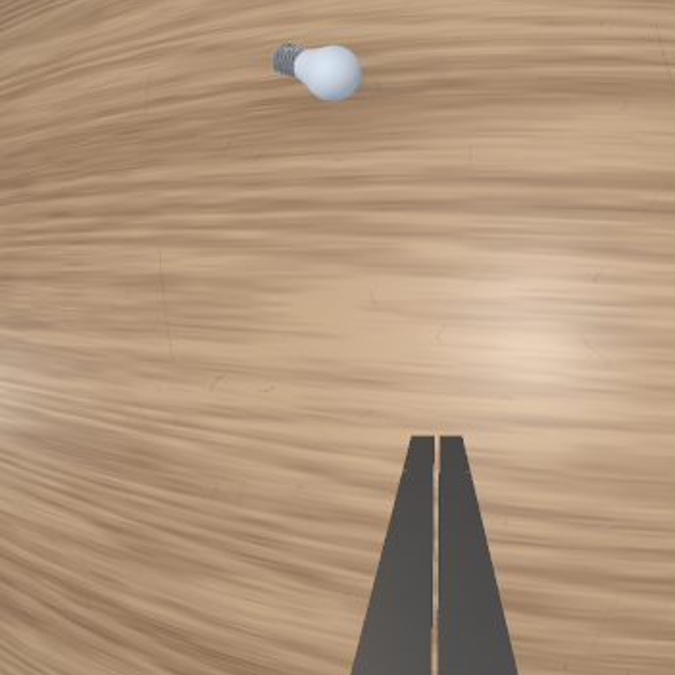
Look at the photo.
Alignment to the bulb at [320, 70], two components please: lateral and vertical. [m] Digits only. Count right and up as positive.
-0.047, 0.052
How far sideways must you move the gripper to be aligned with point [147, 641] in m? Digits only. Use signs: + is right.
-0.132
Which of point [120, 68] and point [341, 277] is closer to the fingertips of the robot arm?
point [341, 277]
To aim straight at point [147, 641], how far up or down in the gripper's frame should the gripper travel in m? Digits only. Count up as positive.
-0.164
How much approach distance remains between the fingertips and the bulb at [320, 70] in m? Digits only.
0.160
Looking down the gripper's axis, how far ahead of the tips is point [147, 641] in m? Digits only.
0.040
